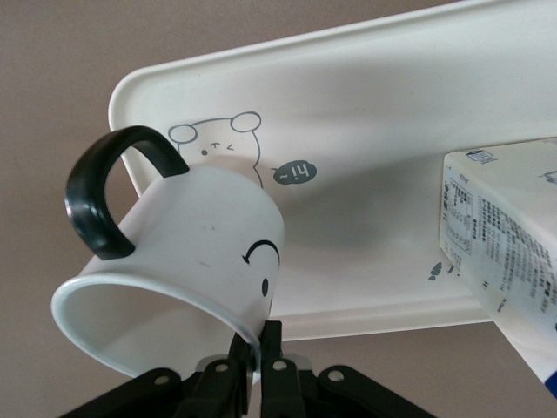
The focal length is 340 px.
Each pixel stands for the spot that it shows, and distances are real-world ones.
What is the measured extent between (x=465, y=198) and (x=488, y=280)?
0.046 meters

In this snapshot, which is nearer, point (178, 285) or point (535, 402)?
point (178, 285)

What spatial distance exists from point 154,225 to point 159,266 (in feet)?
0.069

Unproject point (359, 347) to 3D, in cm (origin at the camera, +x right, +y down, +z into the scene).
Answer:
(6.8, 11.7, 29.2)

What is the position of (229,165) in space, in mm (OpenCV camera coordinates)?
(-34, -31, 220)

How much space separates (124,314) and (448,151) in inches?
8.20

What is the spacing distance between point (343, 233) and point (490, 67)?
131 mm

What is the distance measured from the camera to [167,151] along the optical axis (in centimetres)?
15.2

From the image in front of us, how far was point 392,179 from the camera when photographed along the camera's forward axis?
0.219 meters

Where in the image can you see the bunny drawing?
(218,144)

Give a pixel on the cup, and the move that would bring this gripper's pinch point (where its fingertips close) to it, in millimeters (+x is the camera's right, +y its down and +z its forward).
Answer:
(188, 261), offset (-24, -44, -39)

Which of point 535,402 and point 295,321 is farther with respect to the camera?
point 535,402

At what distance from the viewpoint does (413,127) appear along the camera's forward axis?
0.202 m

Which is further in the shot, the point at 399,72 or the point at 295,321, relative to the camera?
the point at 295,321

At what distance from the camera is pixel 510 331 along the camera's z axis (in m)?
0.164

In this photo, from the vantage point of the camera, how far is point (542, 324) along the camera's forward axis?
14.5 centimetres

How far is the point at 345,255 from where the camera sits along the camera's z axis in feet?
0.815

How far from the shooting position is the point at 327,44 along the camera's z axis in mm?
184

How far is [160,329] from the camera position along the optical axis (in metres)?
0.184
